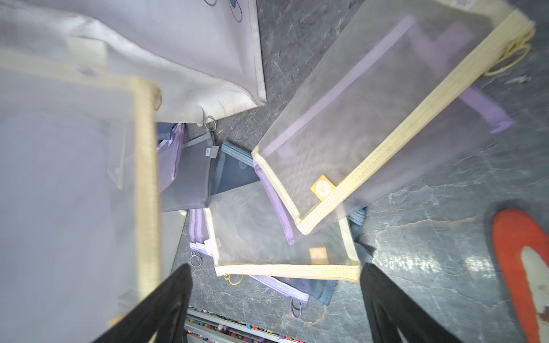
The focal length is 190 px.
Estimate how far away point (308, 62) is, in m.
0.231
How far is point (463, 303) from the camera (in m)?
0.166
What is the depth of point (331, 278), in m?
0.200
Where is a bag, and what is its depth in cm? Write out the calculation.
Position in the image: (405, 37)
Endpoints: (354, 17), (434, 167)
Apparent size = √((434 − 354)² + (167 − 17)²) = 170 px
True size ≈ 15.7 cm
Distance = focal length × true size / apparent size = 190 × 15.7 / 170 = 17.5 cm
